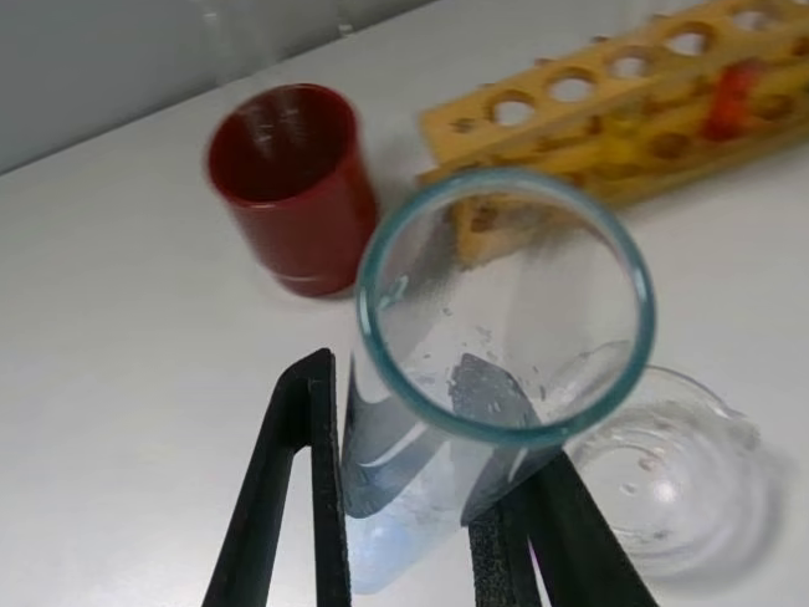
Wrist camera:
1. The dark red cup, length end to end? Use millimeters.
112
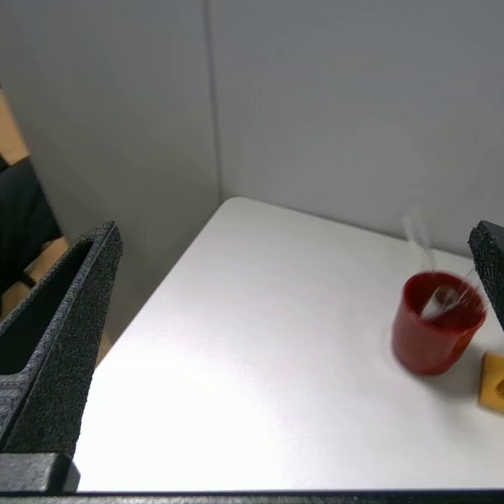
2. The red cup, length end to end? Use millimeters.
112
